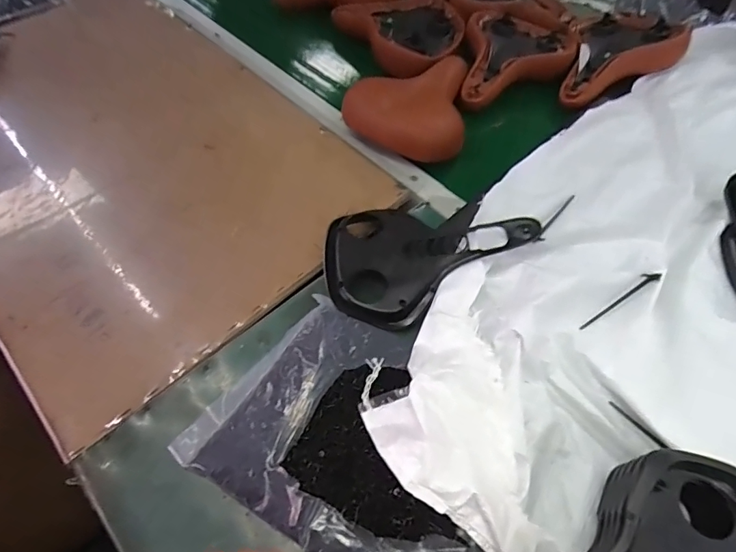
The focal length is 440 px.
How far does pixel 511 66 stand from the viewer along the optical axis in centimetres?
72.8

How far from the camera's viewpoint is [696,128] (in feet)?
2.093

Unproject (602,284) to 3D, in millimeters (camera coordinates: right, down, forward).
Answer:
(259, 9, 484)

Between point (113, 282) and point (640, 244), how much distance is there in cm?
61.8

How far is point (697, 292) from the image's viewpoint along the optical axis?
0.493 m

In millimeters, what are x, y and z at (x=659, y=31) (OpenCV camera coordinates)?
(486, -406, 734)

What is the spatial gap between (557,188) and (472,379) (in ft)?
1.067

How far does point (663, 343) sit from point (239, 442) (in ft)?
1.445

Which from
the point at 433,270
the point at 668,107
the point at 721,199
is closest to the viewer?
the point at 433,270

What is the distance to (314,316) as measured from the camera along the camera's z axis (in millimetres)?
478

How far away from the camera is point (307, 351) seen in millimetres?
450

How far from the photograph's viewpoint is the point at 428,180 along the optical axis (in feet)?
2.103

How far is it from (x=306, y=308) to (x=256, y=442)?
0.501 ft

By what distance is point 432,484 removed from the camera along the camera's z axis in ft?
1.146

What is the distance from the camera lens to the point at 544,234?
1.827 feet

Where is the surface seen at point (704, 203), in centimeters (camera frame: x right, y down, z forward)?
(44.0, -9.4, 57.3)

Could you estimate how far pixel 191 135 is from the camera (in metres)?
0.672

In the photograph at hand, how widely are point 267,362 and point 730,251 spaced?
0.573m

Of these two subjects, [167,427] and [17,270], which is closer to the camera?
[167,427]

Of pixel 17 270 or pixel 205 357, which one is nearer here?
pixel 205 357

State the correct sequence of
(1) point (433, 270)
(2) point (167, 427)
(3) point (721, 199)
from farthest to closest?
(3) point (721, 199) → (1) point (433, 270) → (2) point (167, 427)

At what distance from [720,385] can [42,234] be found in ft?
2.828
